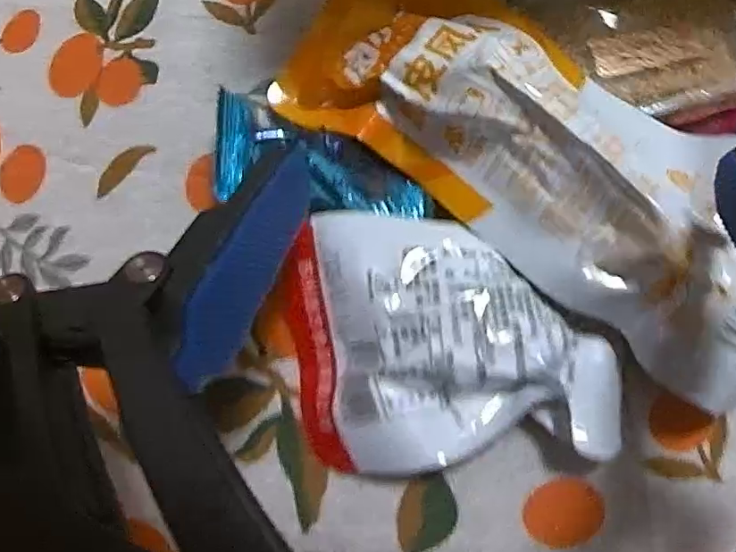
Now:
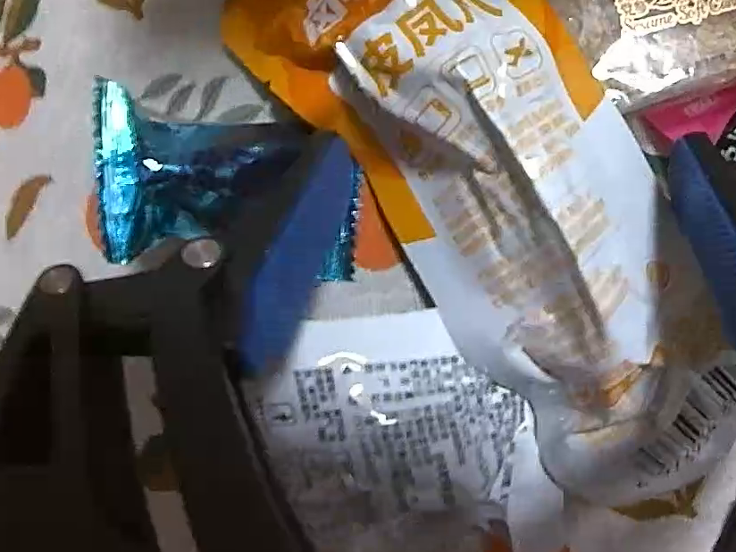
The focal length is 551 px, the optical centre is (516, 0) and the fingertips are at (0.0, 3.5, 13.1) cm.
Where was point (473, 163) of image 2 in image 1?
[510, 130]
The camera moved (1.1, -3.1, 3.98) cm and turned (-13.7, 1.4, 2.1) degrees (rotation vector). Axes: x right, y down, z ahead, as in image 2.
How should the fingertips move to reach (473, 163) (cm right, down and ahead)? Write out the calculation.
In image 1: (510, 130)
Lens distortion: small
Corrected for the turn = (510, 130) rotated by (13.7, -1.4, -2.1) degrees = (499, -4)
Shift in y = -4 - 163 = -167 px
Pixels from centre = -4 - 0 = -4 px
Depth = (focal length · move down - pixels from centre · move ahead) / shift = (551 · (-3.1) - (-4) · 3.98) / (-167) = (-1708.1 - (-15.92)) / (-167) = -1692.18 / (-167) = 10.1 cm
Right of the camera = (x - centre x) · depth / focal length = (473 - 516) · 10.1 / 551 = -0.8 cm
Down from the camera = (y - centre y) · depth / focal length = (163 - 0) · 10.1 / 551 = 3.0 cm
From the fingertips = (right, down, depth) - fingertips = (-0.8, 3.0, 10.1) - (0.0, 3.5, 13.1) = (-0.8, -0.5, -3.0) cm
Would the fingertips close on that exact spot? maybe
